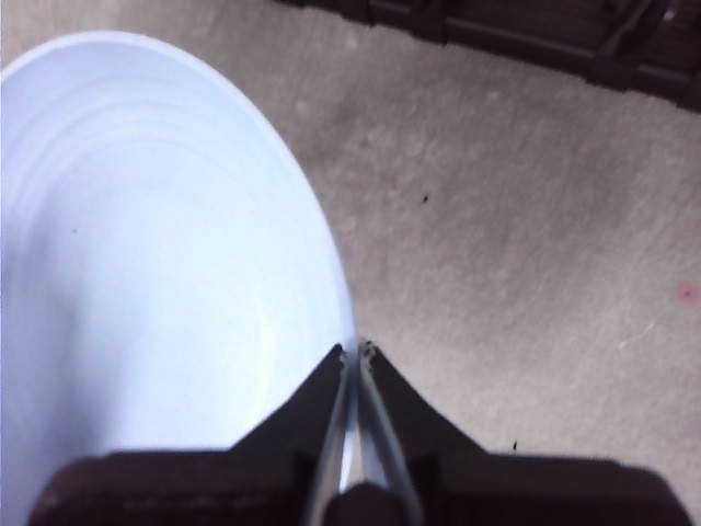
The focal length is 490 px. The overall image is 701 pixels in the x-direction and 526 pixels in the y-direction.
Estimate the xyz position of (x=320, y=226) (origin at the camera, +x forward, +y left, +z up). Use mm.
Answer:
(155, 12, 11)

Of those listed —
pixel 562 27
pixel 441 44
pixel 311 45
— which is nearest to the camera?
pixel 562 27

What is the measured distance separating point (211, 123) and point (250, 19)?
0.24m

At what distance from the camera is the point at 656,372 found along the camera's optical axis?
0.927 feet

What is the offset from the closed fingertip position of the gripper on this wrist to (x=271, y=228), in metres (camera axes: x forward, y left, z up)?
(0.038, 0.031, 0.037)

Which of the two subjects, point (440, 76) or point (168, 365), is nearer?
point (168, 365)

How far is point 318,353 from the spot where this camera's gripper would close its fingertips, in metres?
0.04

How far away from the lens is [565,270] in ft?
0.98

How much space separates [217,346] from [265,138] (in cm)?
7.9

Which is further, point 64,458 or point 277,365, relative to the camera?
point 64,458

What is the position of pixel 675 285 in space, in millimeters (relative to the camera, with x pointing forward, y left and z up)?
(280, -178, -14)

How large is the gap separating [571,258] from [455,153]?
0.318 ft

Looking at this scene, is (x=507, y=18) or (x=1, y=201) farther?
(x=507, y=18)

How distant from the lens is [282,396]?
0.569 ft

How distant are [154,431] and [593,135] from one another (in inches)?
10.99

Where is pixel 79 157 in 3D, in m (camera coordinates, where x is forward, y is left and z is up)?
(0.189, 0.107, 0.040)

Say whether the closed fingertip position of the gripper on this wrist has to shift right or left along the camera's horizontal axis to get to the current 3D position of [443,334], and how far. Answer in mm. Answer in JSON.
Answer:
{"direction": "right", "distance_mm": 55}

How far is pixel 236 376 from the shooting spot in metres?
0.18

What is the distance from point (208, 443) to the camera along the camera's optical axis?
0.609ft

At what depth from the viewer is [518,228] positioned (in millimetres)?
308

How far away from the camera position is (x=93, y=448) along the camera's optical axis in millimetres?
202

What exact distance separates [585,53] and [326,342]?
229 mm

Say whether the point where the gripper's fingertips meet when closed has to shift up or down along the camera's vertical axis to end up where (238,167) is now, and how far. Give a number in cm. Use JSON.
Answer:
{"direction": "up", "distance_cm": 5.9}

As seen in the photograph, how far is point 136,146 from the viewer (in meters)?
0.18

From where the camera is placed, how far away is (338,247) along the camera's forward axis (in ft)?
1.14

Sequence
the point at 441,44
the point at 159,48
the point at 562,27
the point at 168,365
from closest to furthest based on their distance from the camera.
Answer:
the point at 159,48 → the point at 168,365 → the point at 562,27 → the point at 441,44

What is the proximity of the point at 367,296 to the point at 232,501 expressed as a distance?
28.8cm
